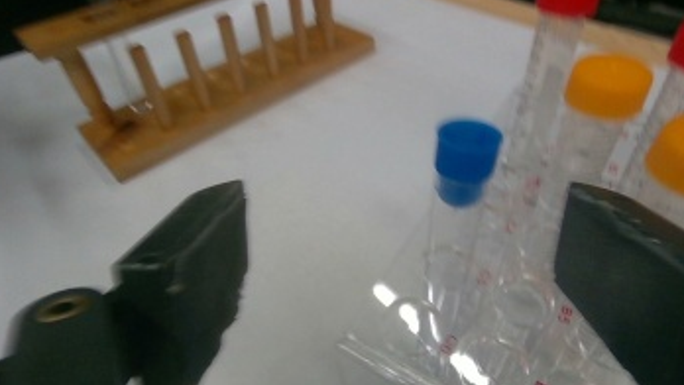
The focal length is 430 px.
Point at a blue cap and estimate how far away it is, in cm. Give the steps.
Location: (468, 136)
Endpoints: (462, 204), (472, 120)
Size in pixels = √((472 − 462)² + (204 − 120)²) = 85 px
Physical size ≈ 2.2 cm
Distance = focal length × physical size / size in pixels = 430 × 2.2 / 85 = 11.1 cm
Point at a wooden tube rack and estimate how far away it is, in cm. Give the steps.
Location: (228, 91)
Endpoints: (81, 101), (332, 13)
Size in pixels = √((332 − 81)² + (101 − 13)²) = 266 px
Physical size ≈ 19.3 cm
Distance = focal length × physical size / size in pixels = 430 × 19.3 / 266 = 31.2 cm
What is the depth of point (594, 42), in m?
0.426
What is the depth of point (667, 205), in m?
0.102
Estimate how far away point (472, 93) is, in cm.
33.3
